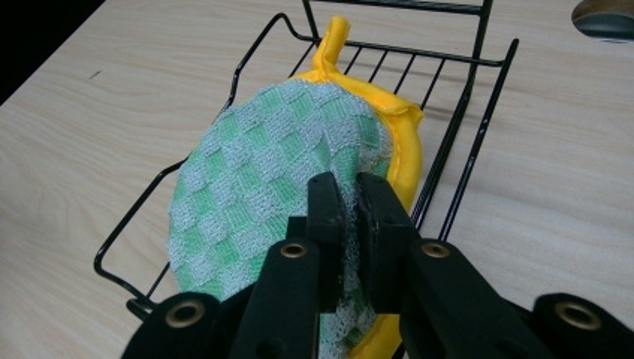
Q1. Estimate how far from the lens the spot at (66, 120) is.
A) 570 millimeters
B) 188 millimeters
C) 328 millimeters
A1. C

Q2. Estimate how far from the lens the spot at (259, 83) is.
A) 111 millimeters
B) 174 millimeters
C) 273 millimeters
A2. C

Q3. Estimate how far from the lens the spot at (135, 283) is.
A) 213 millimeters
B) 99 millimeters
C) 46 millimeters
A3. A

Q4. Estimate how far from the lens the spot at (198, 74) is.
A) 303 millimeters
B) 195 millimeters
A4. A

